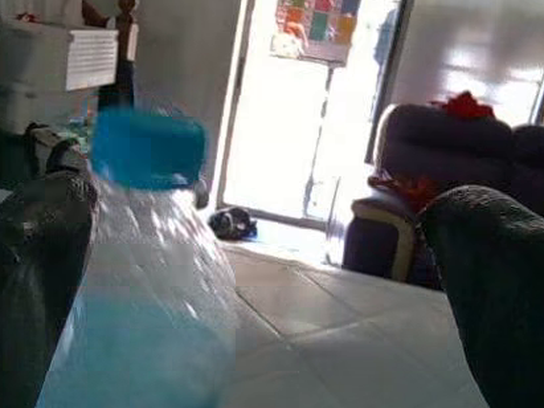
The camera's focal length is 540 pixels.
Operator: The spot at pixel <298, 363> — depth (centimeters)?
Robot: 43.4 cm
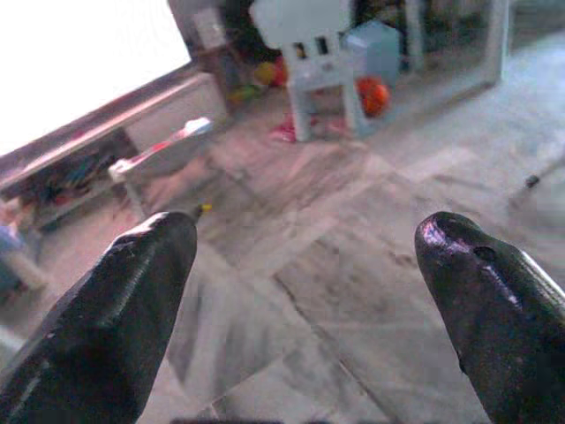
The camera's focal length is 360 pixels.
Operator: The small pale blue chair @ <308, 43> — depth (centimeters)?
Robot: 140.2 cm
